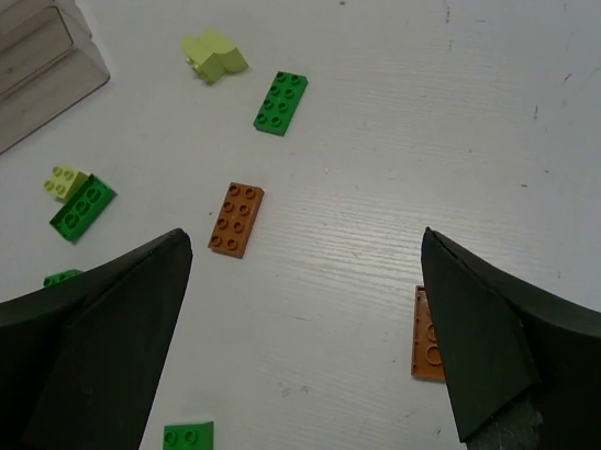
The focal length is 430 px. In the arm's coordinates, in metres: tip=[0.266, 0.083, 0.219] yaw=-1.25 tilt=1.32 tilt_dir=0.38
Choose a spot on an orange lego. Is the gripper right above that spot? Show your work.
Orange lego: pixel (229, 238)
Going straight down, the gripper lands at: (375, 321)
Error right in the picture ≈ -0.122 m
Error up in the picture ≈ 0.071 m
Picture right, in the arm's axes = (cos(yaw), sin(yaw)) = (cos(-1.25), sin(-1.25)) = (0.315, -0.949)
Picture up, in the arm's axes = (-sin(yaw), cos(yaw)) = (0.949, 0.315)
Move = error right × picture right + error up × picture up = -0.122 × (0.315, -0.949) + 0.071 × (0.949, 0.315) = (0.029, 0.138) m
Goal = tip + move = (0.266, 0.083) + (0.029, 0.138) = (0.295, 0.221) m
Length of the move = √(0.029² + 0.138²) = 0.141 m
Lined up (within 0.02 m)? 0.141 ≥ 0.02, so no
